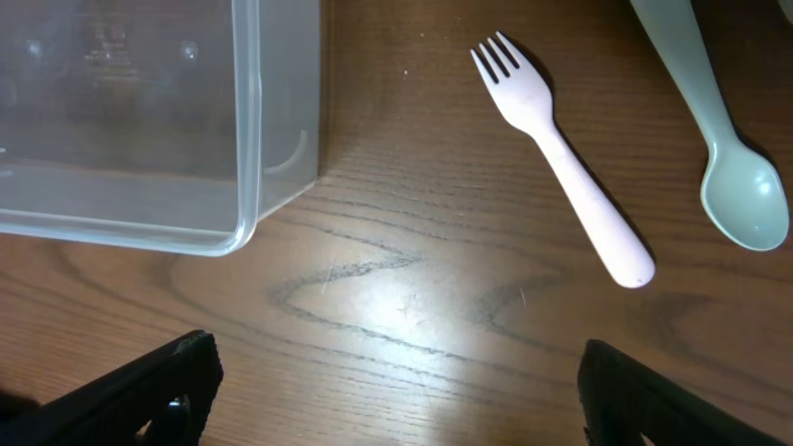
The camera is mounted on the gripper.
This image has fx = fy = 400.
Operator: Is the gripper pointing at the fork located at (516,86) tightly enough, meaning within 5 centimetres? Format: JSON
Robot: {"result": false}
